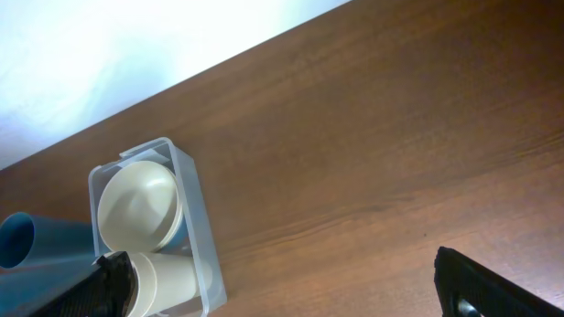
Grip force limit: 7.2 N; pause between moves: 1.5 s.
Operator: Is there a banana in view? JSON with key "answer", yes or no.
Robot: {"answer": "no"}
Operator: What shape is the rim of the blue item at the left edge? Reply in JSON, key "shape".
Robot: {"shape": "round"}
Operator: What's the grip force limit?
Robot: 7.2 N
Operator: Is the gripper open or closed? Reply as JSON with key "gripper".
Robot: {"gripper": "open"}
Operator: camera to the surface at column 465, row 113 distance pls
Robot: About 50.4 centimeters from the camera.
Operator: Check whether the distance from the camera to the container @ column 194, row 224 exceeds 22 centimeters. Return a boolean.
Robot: true
